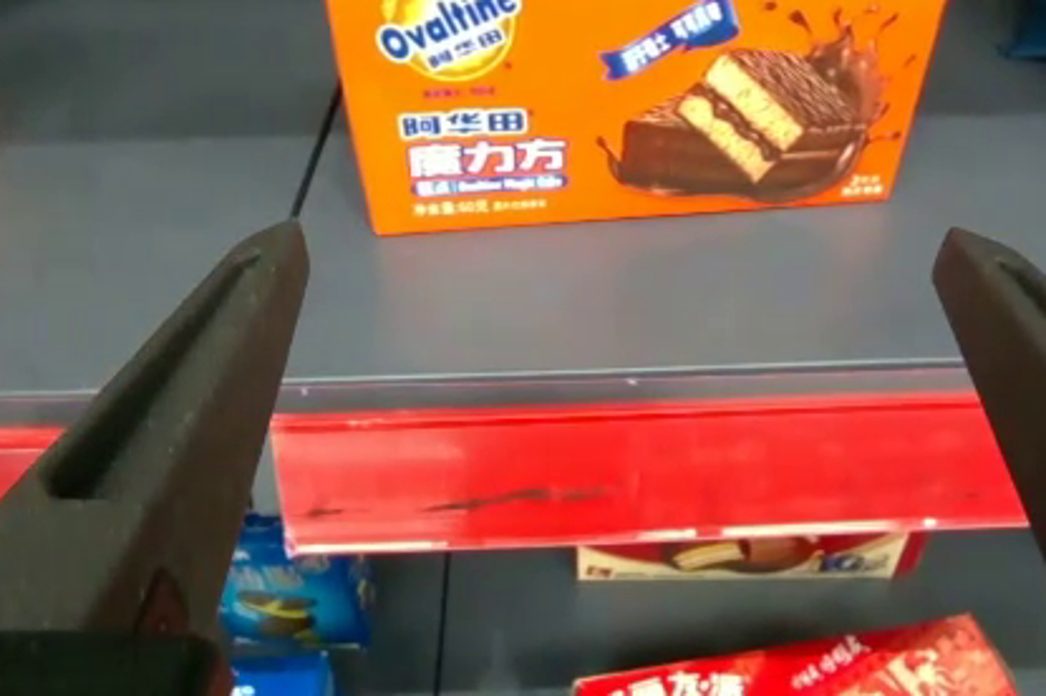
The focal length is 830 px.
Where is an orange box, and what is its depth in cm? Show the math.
Location: (623, 39)
Endpoints: (337, 59), (939, 29)
Apparent size = sqrt((939 - 337)**2 + (59 - 29)**2) = 603 px
Real size ~ 17.6 cm
Distance from the camera = focal length * real size / apparent size = 830 * 17.6 / 603 = 24.2 cm
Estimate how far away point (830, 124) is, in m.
0.262
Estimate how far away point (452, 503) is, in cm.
23.0
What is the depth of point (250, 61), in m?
0.379
